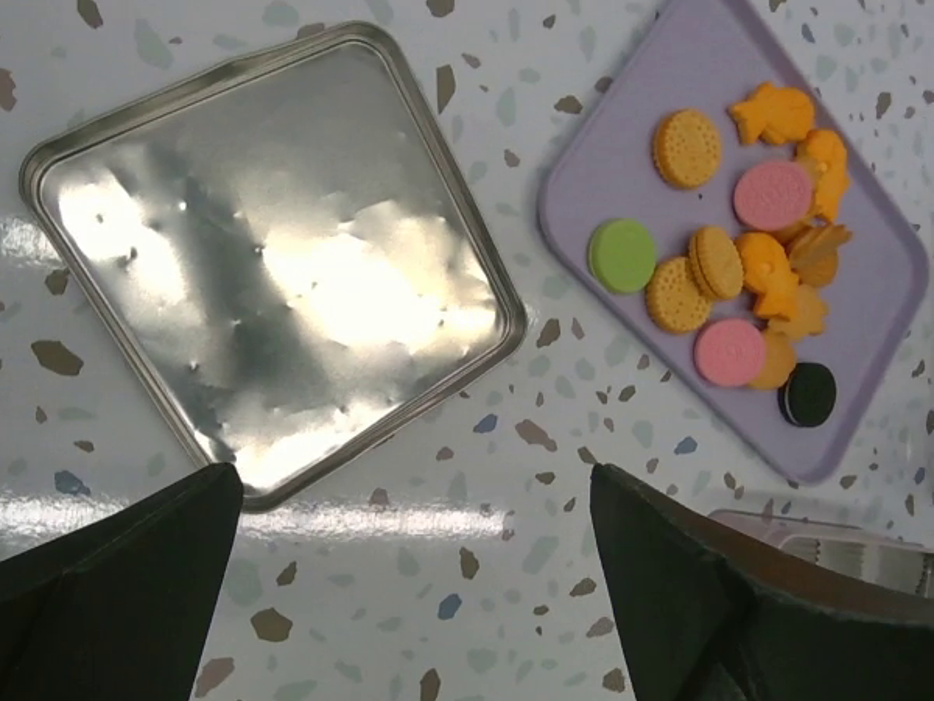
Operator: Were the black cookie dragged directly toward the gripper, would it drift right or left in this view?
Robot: left
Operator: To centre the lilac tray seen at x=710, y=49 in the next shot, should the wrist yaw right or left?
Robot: right
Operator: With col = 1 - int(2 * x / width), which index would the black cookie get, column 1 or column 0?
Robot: column 0
